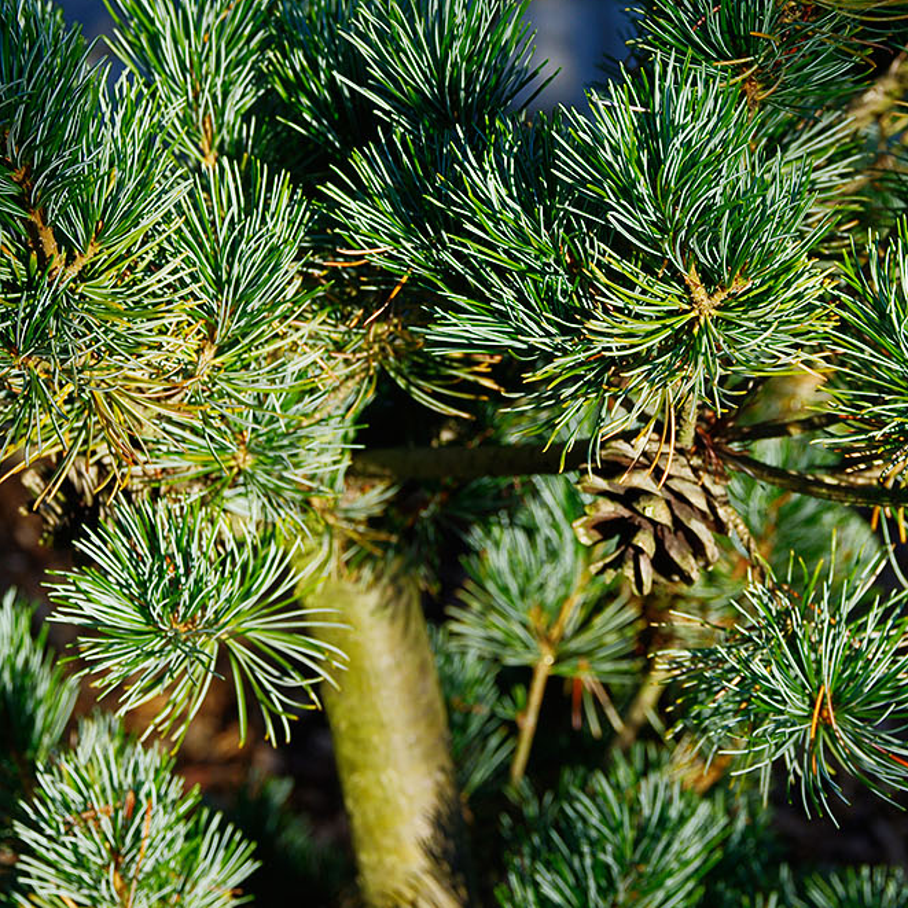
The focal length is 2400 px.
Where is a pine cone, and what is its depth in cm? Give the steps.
Position in the image: (653, 514)
Edge pixels: (594, 466), (713, 561)
Size in the image = √((713 − 594)² + (561 − 466)²) = 152 px
Real size ≈ 5.0 cm
Distance = focal length × real size / size in the image = 2400 × 5.0 / 152 = 78.9 cm
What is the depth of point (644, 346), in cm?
72.5
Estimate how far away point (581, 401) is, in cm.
74.5
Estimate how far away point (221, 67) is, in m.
0.792
